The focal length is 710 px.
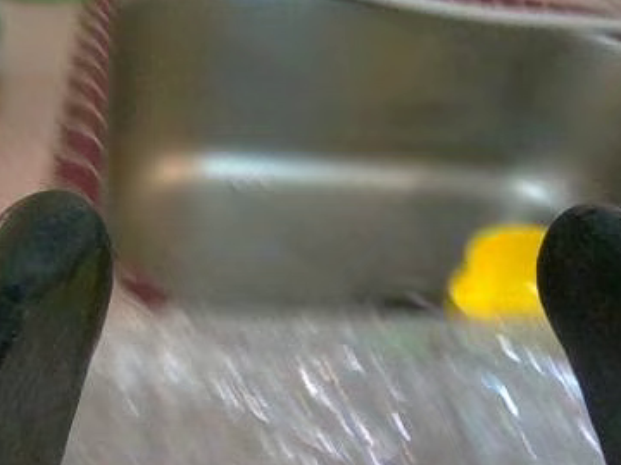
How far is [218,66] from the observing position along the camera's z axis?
444 mm

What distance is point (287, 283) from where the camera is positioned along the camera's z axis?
0.429 m

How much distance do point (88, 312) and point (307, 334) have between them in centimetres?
6.8

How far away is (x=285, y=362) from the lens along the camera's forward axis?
5.67 inches

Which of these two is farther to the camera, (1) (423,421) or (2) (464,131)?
(2) (464,131)

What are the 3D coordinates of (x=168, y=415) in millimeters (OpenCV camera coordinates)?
(-27, 34, 129)

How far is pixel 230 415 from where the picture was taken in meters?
0.132

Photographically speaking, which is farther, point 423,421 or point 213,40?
point 213,40

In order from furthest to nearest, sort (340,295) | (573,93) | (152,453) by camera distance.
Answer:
1. (573,93)
2. (340,295)
3. (152,453)

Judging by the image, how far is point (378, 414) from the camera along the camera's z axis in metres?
0.139

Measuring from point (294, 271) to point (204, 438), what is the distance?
0.312 meters

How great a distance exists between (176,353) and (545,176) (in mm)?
460

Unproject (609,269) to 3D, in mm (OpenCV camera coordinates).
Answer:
(38, 5, 89)

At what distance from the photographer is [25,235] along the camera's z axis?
0.278 feet

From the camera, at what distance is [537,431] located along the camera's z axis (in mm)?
143

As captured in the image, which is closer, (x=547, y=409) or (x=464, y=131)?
(x=547, y=409)

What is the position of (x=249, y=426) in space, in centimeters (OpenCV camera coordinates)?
(-1.2, 3.6, 13.1)

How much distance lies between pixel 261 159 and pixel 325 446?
14.84 inches

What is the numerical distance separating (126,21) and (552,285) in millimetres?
325

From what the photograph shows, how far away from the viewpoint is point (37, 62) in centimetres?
26.6

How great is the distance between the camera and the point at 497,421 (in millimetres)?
143

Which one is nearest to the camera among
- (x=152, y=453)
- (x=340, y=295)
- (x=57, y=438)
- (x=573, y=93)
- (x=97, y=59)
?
(x=57, y=438)
